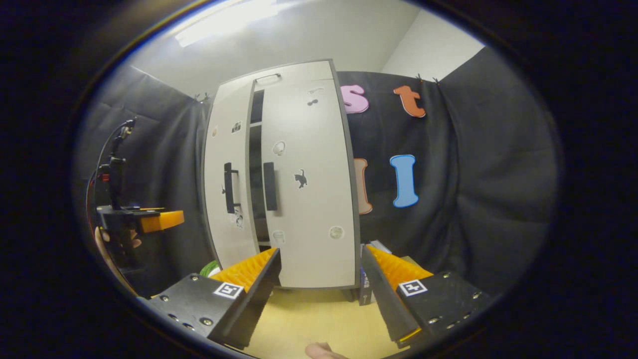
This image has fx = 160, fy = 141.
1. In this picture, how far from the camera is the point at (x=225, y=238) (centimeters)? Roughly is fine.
43 centimeters
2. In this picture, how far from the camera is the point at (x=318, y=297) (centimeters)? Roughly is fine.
48 centimeters
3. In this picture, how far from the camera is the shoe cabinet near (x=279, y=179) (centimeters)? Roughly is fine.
47 centimeters
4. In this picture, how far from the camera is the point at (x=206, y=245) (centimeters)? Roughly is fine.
78 centimeters
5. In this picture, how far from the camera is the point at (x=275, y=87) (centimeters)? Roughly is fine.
49 centimeters
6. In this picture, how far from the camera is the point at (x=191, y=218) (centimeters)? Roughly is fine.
72 centimeters
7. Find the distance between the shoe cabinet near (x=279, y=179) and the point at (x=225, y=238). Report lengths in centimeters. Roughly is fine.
29 centimeters
